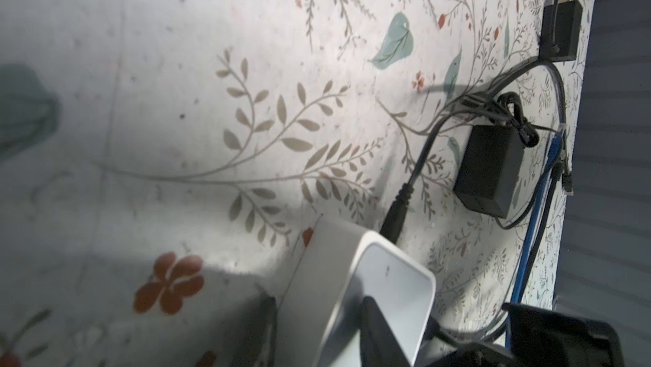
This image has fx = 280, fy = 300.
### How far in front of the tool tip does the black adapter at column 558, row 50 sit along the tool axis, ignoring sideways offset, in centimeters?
22.2 centimeters

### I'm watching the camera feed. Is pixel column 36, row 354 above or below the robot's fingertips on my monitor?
below

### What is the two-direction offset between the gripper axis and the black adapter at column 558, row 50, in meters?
0.238 meters right, then 0.050 meters up

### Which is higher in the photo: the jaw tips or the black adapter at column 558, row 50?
the black adapter at column 558, row 50

